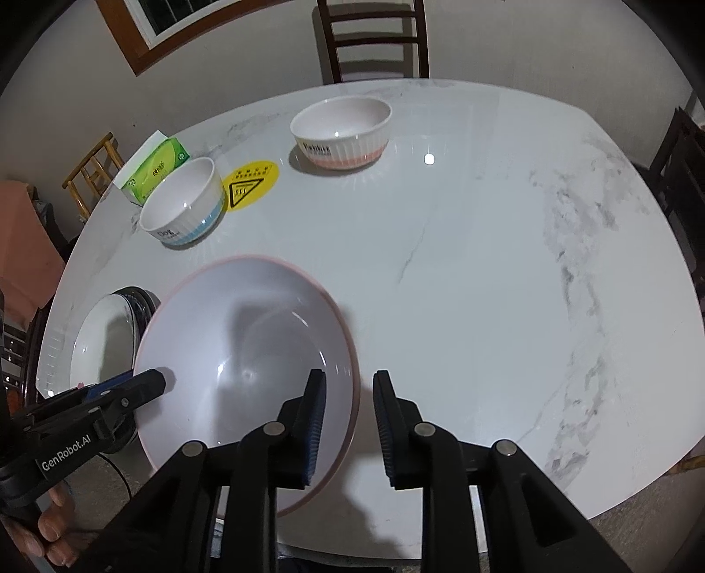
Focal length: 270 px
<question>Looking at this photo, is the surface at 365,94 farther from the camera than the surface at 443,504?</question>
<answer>Yes</answer>
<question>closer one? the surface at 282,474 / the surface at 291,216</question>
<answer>The surface at 282,474</answer>
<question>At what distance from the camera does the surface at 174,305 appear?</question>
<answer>15.8 cm</answer>
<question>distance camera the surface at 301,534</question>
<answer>15.0 cm</answer>
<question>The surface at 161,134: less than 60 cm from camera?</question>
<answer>Yes</answer>
